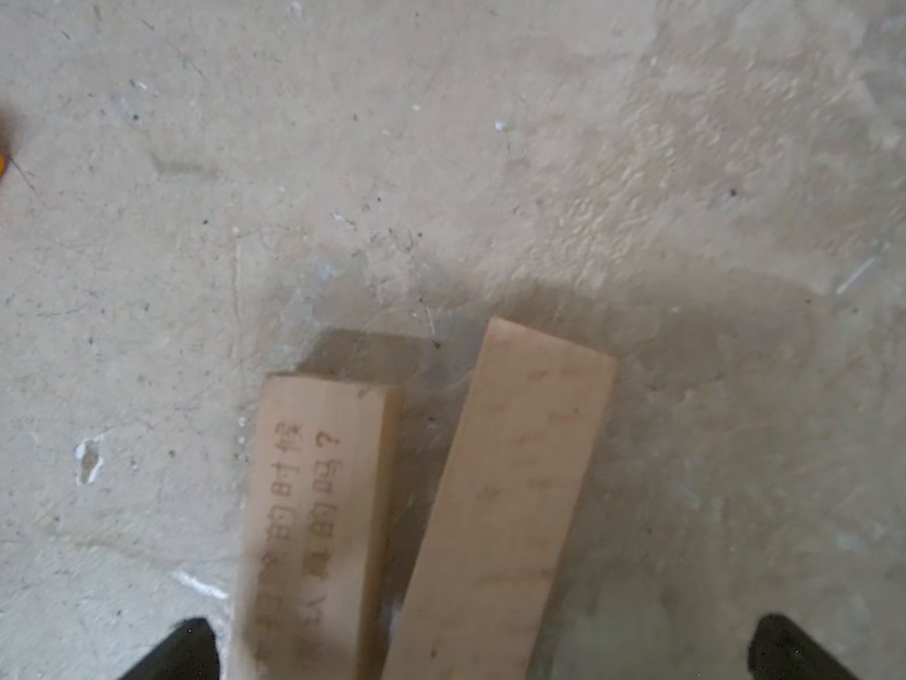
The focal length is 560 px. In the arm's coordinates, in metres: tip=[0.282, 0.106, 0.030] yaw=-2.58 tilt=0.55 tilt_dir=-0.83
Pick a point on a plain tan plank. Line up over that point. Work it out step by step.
Plain tan plank: pixel (469, 623)
Spot straight below the gripper: (479, 633)
Error right in the picture: about -0.002 m
Error up in the picture: about 0.001 m
Picture right, in the arm's axes = (cos(yaw), sin(yaw)) = (cos(-2.58), sin(-2.58)) = (-0.846, -0.533)
Picture up, in the arm's axes = (-sin(yaw), cos(yaw)) = (0.533, -0.846)
Move = error right * picture right + error up * picture up = -0.002 * (-0.846, -0.533) + 0.001 * (0.533, -0.846) = (0.002, 0.000) m
New position = tip + move = (0.282, 0.106) + (0.002, 0.000) = (0.284, 0.106) m
Length of the move = sqrt(0.002^2 + 0.000^2) = 0.002 m
Lined up before moving (within 0.02 m)? 0.002 < 0.02, so yes
